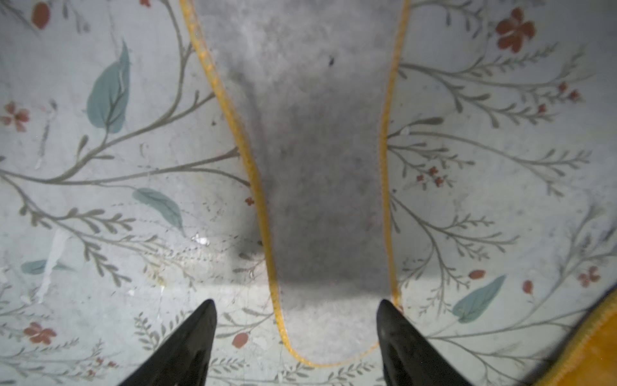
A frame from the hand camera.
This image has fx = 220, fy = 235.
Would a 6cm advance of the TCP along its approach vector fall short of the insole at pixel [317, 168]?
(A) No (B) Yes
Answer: A
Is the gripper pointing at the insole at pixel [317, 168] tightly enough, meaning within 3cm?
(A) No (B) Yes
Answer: A
